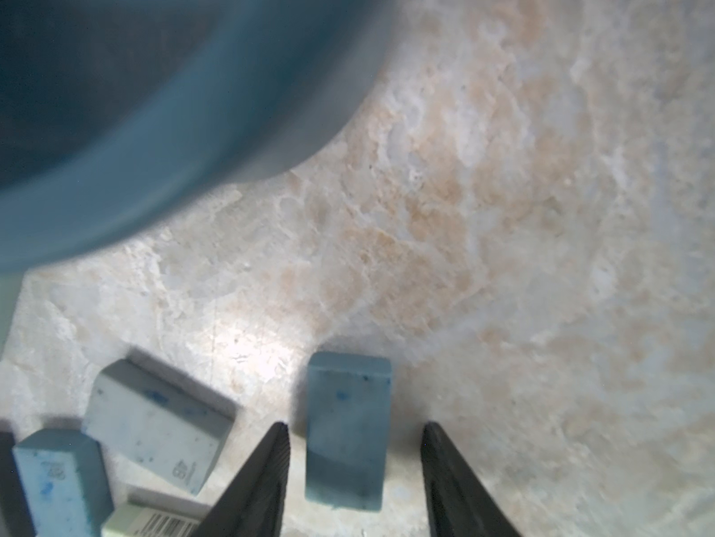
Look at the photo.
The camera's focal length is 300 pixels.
1. Splitting the image with a vertical line between the grey eraser at pixel (145, 420) and the marble at pixel (542, 230), is the grey eraser at pixel (145, 420) in the left or right part?
Left
2. To start with the rightmost of the two items in the image, which should the arm pick up, the grey eraser at pixel (145, 420) or the marble at pixel (542, 230)?
The marble
3. If the photo is revealed on screen with an upward wipe, which of the blue eraser at pixel (59, 457) or the marble at pixel (542, 230) shows up first?
The blue eraser
4. Would it be wrong to say the blue eraser at pixel (59, 457) is in the right half of the picture?
Yes
